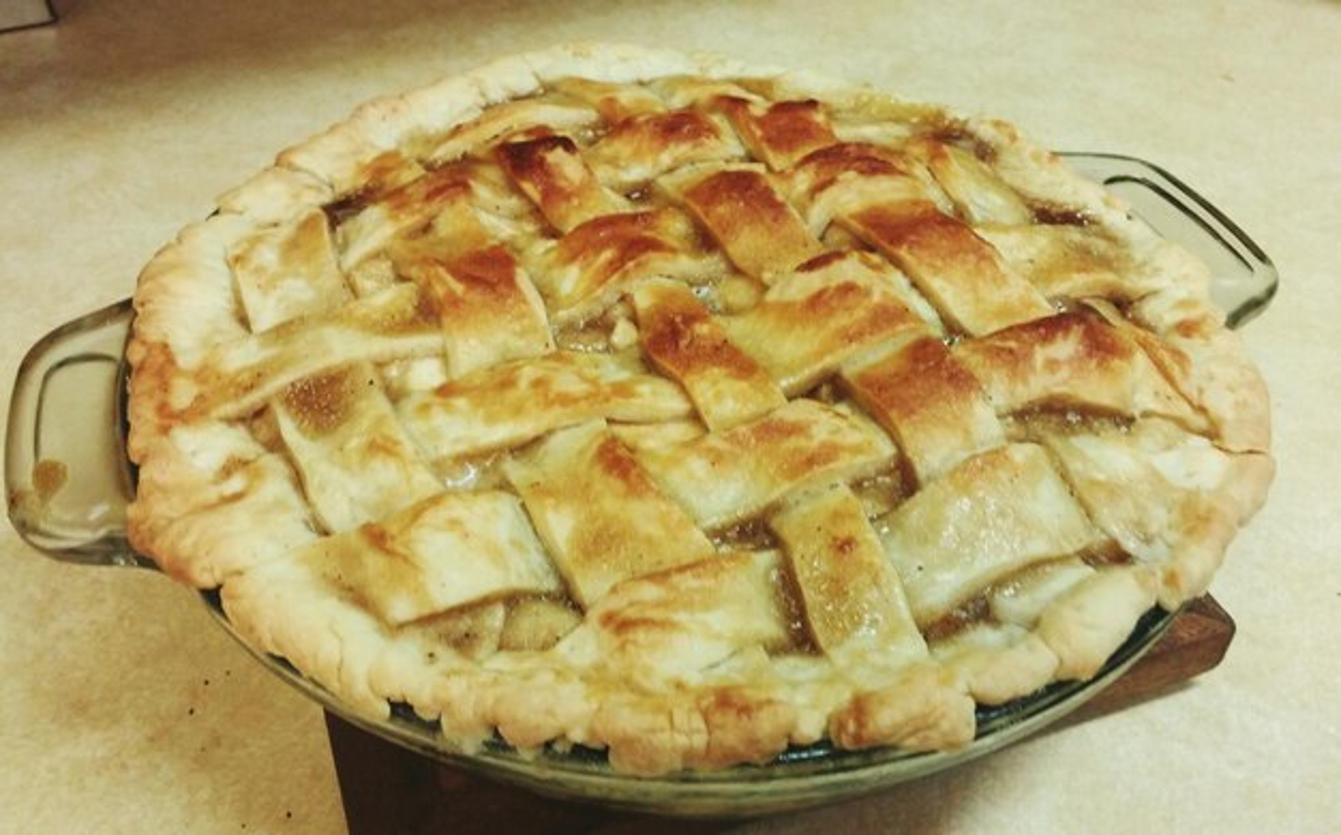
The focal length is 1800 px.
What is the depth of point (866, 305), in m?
0.394
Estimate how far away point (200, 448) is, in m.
0.387
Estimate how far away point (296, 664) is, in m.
0.350
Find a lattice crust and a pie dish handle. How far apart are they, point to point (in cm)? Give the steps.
Lattice crust: pixel (686, 416), depth ≈ 38.6 cm
Pie dish handle: pixel (1189, 230), depth ≈ 46.0 cm
Difference across the image ≈ 13.8 cm
Depth difference = 46.0 - 38.6 = 7.4 cm
Total distance = √(difference across the image² + depth difference²) = √(13.8² + 7.4²) = 15.7 cm
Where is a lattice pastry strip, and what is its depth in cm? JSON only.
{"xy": [536, 401], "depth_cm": 38.3}
